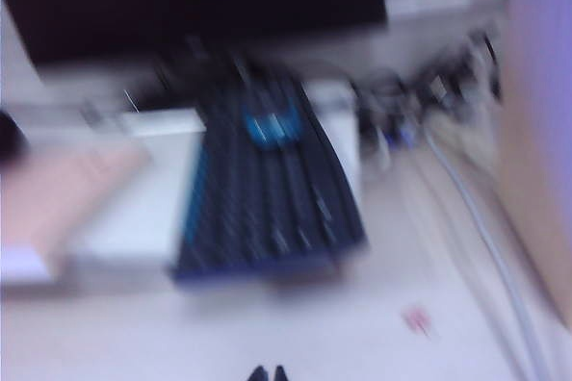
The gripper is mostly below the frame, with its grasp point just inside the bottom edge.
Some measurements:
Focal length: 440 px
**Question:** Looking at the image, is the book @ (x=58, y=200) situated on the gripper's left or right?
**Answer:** left

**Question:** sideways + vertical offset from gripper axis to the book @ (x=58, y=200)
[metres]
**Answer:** left 0.256, down 0.148

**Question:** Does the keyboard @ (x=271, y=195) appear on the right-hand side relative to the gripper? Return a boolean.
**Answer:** false

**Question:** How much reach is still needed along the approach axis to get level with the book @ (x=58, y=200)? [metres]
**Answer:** 0.313

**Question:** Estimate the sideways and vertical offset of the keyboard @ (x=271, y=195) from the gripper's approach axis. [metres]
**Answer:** left 0.033, down 0.108

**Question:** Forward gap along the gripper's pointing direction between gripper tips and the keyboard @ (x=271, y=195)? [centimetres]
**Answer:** 26.0

